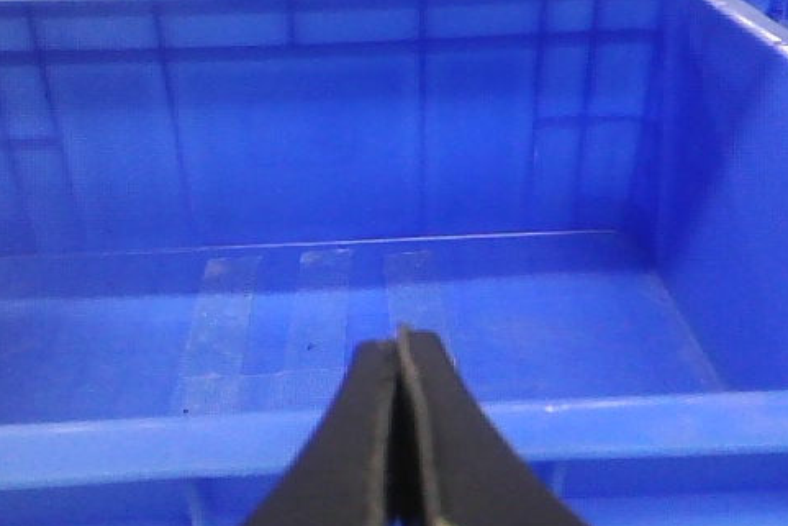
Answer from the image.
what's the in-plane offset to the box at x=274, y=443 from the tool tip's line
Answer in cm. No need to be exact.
2 centimeters left, then 2 centimeters down
